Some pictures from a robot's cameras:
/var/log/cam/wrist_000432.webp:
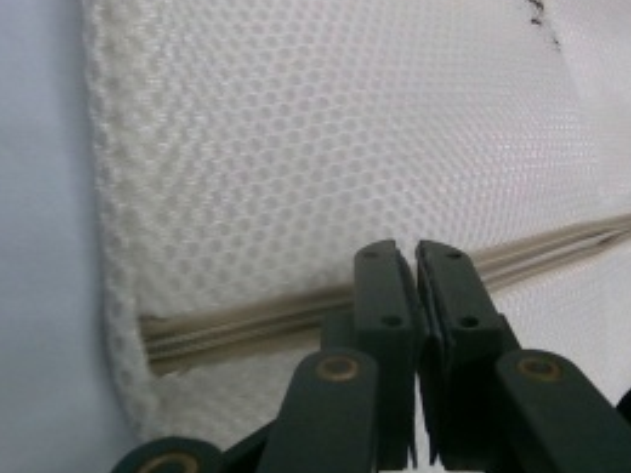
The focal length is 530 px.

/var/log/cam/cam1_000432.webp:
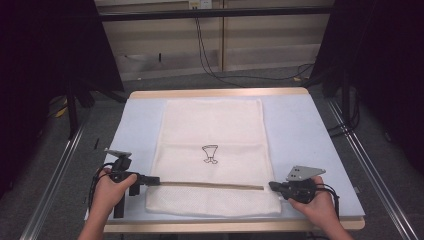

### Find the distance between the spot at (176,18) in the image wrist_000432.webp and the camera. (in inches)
about 4.9 inches

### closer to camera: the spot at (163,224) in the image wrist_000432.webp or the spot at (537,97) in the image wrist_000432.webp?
the spot at (163,224) in the image wrist_000432.webp

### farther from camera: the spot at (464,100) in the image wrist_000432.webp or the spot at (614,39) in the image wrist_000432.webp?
the spot at (614,39) in the image wrist_000432.webp

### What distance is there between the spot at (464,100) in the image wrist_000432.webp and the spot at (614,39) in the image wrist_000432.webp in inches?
about 6.6 inches

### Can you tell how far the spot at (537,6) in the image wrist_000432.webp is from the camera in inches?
about 9.5 inches

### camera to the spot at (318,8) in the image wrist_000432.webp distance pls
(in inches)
about 6.0 inches

